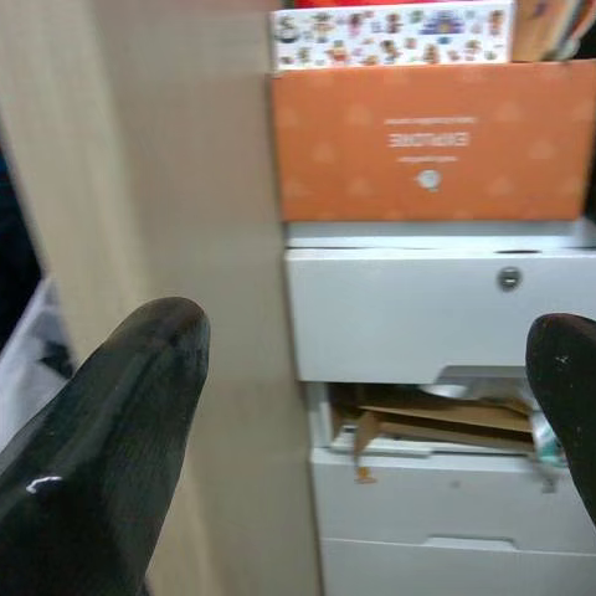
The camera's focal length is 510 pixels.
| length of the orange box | 10 in |
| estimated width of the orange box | 5 in |
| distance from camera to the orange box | 16 in |
